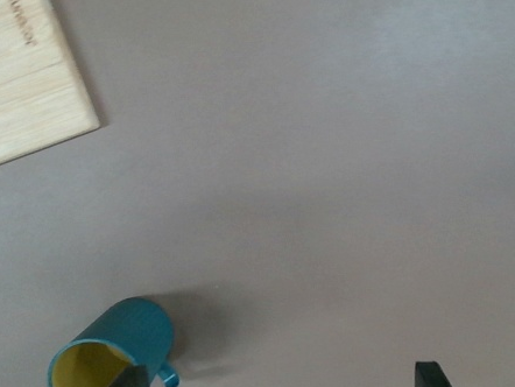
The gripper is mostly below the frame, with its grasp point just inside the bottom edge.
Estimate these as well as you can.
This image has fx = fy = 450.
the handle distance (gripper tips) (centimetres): 33.8
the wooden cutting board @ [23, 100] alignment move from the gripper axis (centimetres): left: 25.2 / up: 12.8
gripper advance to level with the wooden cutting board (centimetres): 26.6
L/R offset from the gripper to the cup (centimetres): left: 14.5
